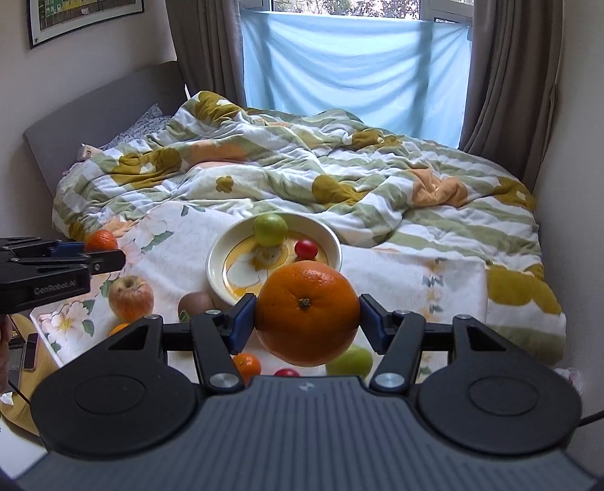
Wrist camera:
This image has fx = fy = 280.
Sweeping your gaze down the frame from its upper edge, which would you notice first, the green apple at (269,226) or the kiwi?
=> the green apple
Suppose a depth-based mist overlay is applied to the picture. Which of the kiwi or the orange at (307,306) would be hidden more by the mist?
=> the kiwi
Using clock directions with 12 straight ahead, is the kiwi nearer 9 o'clock or 3 o'clock for someone in front of the camera facing it?
=> 3 o'clock
If a robot wrongly reported which side of the orange at (307,306) the kiwi is on, what did it report, right or left?
=> right
In pixel coordinates with the origin at the top-left and y increasing downward, which has the smaller y value: the green apple or the orange at (307,306)?
=> the green apple
